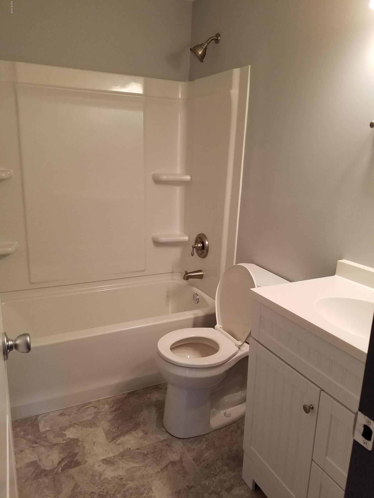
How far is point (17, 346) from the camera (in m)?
0.831
